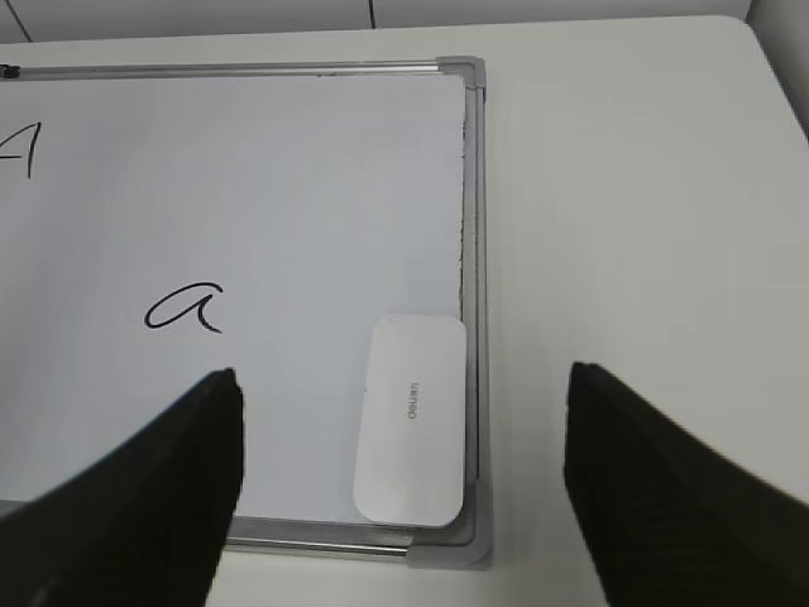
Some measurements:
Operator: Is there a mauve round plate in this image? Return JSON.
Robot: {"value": false}
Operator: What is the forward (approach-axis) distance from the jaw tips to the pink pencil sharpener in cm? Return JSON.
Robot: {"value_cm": null}
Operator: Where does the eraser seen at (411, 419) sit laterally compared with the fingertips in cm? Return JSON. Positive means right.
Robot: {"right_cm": 0.9}
